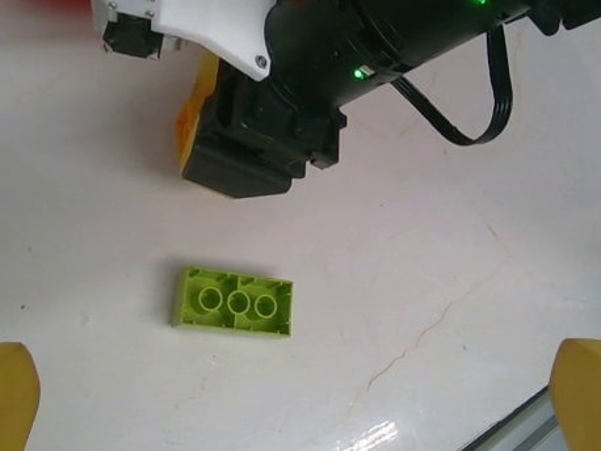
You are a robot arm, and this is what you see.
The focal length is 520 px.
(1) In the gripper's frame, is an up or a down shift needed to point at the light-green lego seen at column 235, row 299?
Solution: Down.
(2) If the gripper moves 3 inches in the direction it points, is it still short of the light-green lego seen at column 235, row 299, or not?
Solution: Yes.
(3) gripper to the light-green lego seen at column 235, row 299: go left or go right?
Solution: Left.
